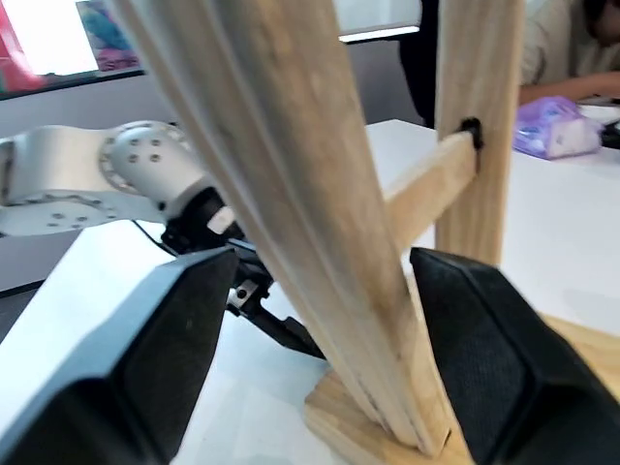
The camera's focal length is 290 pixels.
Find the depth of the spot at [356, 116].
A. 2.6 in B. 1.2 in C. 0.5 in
A
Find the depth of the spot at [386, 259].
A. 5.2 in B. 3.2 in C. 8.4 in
B
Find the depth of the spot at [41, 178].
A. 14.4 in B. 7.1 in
B
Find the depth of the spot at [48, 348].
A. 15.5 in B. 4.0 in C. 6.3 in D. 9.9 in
D
